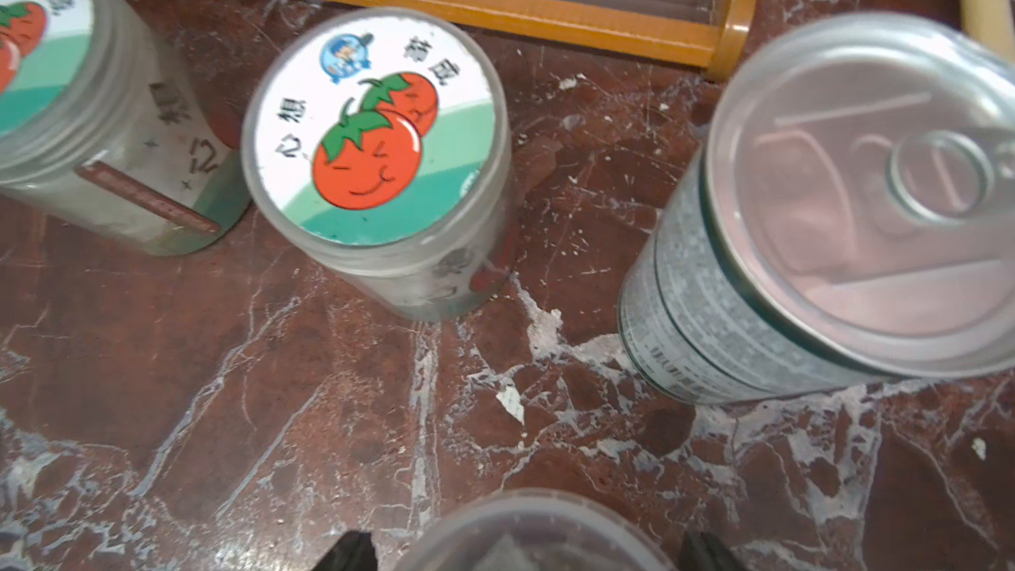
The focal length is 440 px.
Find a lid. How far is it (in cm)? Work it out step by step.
Pixel: (908, 203)
Edges: (829, 346), (983, 48)
Size in pixels = √((983 - 829)² + (346 - 48)²) = 335 px
Physical size ≈ 7.3 cm
Depth = focal length × physical size / size in pixels = 440 × 7.3 / 335 = 9.6 cm
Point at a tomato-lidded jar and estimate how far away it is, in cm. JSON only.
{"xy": [57, 113], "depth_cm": 14.6}
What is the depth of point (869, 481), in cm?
18.5
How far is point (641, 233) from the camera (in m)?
0.217
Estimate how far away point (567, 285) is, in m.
0.212
